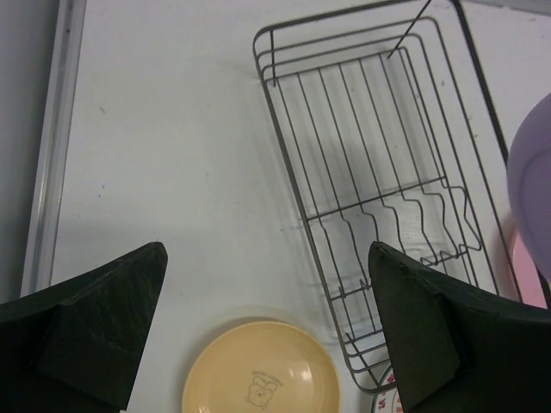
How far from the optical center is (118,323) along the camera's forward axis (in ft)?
0.344

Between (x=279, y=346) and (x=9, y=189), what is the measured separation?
1.378ft

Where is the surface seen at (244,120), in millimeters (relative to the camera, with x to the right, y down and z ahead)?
(-46, -122, 455)

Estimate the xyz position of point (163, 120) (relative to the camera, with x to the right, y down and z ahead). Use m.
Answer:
(-0.151, -0.119, 0.442)

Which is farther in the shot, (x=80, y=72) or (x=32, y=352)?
(x=80, y=72)

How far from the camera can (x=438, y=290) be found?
3.44 inches

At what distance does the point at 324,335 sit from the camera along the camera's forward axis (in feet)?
1.483

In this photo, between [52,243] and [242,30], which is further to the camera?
[242,30]

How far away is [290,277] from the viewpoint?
0.451 m

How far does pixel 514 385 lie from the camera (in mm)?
61

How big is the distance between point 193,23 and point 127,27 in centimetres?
8.6

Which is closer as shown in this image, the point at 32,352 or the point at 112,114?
the point at 32,352

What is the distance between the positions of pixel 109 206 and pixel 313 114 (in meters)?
0.298

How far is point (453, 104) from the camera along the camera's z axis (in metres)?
0.494

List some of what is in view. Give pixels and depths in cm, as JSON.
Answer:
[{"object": "divider prongs", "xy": [422, 217], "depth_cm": 47.7}]

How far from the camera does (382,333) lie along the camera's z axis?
46.1cm

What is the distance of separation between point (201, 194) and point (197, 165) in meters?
0.038

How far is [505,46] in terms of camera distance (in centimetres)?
51.1
